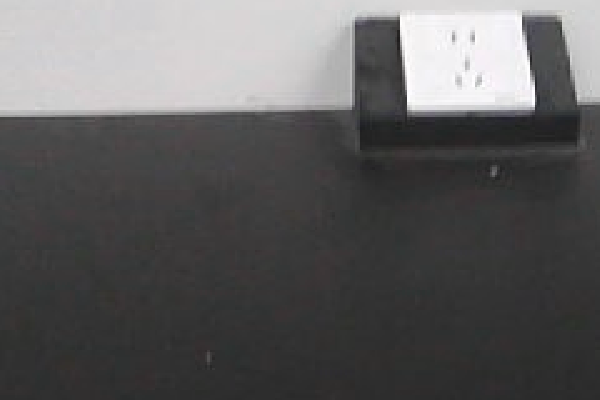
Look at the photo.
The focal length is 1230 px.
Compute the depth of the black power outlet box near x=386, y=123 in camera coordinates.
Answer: 80.1 cm
